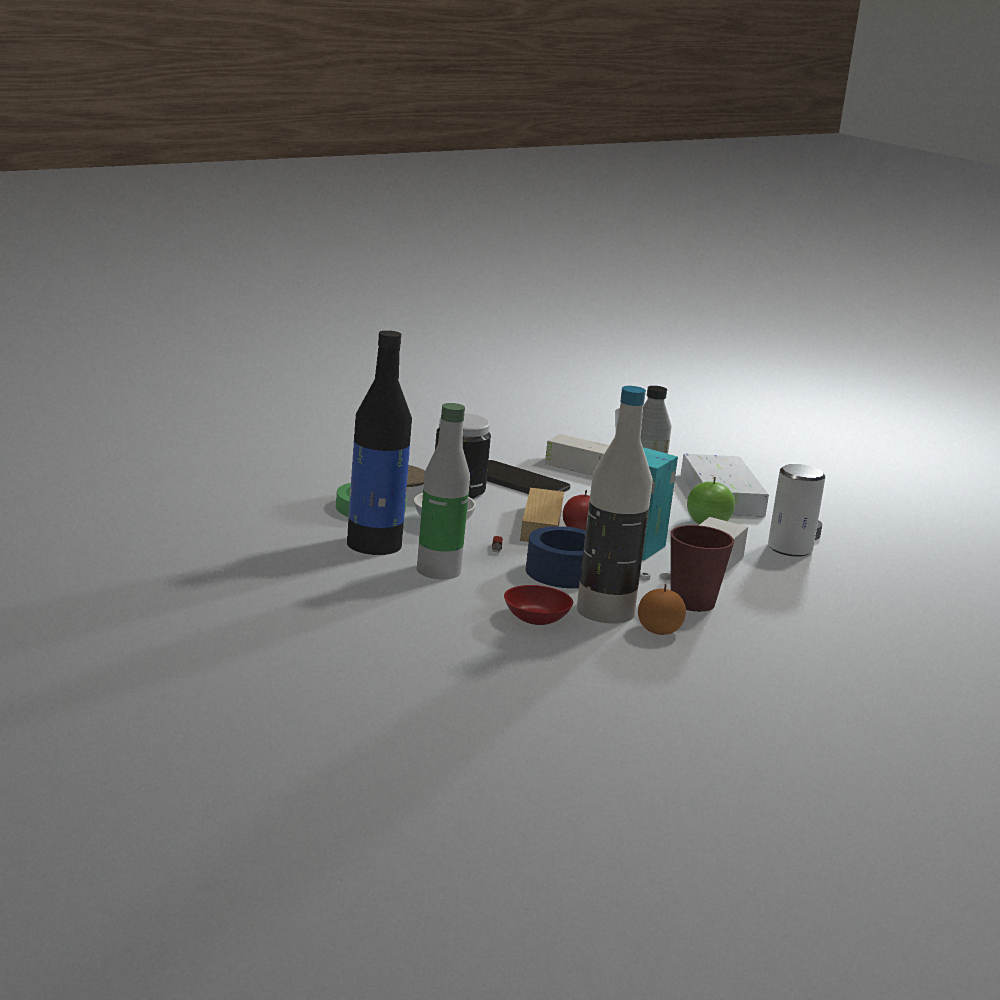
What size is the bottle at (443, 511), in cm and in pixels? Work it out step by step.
Physical size ≈ 23.7 cm
Opposite edges: (438, 578), (453, 403)
Size in pixels = √((453 − 438)² + (578 − 403)²) = 176 px
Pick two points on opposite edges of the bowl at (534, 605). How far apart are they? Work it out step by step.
Physical size ≈ 8.3 cm
Opposite edges: (507, 605), (572, 605)
Size in pixels = 572 − 507 = 65 px
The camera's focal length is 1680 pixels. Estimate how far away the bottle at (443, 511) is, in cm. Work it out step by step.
Distance = focal length × physical size / size in pixels = 1680 × 23.7 / 176 = 226.2 cm
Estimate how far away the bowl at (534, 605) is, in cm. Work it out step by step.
Distance = focal length × physical size / size in pixels = 1680 × 8.3 / 65 = 214.5 cm
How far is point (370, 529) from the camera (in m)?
2.276
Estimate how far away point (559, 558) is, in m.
2.230
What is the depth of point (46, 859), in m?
1.533
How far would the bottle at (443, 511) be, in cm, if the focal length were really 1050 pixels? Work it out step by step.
Distance = focal length × physical size / size in pixels = 1050 × 23.7 / 176 = 141.4 cm
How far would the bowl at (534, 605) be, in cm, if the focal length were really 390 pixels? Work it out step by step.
Distance = focal length × physical size / size in pixels = 390 × 8.3 / 65 = 49.8 cm
